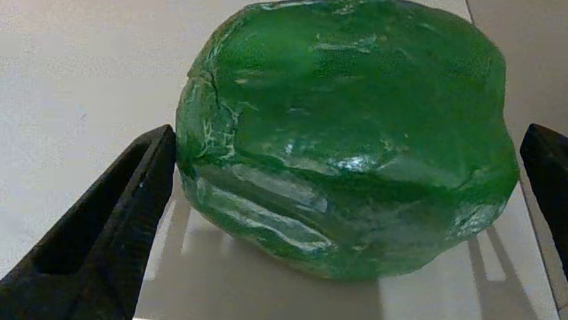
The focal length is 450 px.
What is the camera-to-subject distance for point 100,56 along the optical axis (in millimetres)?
231

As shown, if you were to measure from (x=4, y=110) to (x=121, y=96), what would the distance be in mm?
49

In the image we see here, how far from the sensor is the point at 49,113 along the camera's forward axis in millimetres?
210

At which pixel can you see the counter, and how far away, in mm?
(3,110), 208 mm

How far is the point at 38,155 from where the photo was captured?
19.9 centimetres

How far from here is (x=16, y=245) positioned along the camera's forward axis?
0.578ft

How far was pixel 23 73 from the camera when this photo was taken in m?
0.220

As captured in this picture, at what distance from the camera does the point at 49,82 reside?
0.219 metres

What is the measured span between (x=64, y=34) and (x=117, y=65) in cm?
3.5

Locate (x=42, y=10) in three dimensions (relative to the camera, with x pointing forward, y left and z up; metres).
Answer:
(0.243, 0.127, 0.079)

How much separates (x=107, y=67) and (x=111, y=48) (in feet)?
0.045

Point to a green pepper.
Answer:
[347, 138]

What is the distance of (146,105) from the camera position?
21.8cm

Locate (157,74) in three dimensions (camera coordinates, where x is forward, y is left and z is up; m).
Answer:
(0.230, 0.063, 0.043)

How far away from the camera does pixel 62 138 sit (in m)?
0.204
